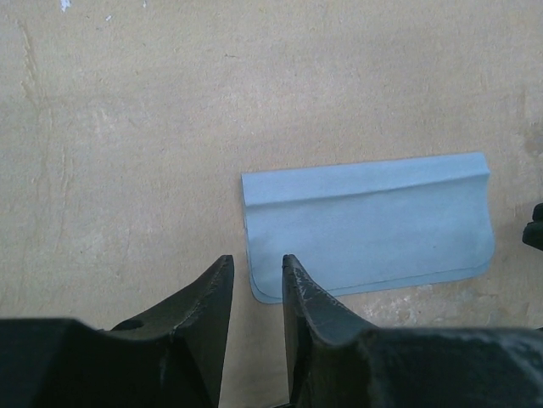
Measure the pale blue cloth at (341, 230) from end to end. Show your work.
Real size ≈ 13.8 cm
Edge pixels: (246, 239), (489, 217)
Size in pixels = √((489 - 246)² + (239 - 217)²) = 244 px
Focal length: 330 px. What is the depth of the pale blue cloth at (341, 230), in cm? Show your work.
Depth = focal length × real size / size in pixels = 330 × 13.8 / 244 = 18.7 cm
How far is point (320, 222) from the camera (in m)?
0.175
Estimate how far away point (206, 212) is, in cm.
16.9
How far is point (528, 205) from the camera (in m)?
0.192
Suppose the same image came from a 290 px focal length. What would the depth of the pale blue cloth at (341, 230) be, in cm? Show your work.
Depth = focal length × real size / size in pixels = 290 × 13.8 / 244 = 16.4 cm
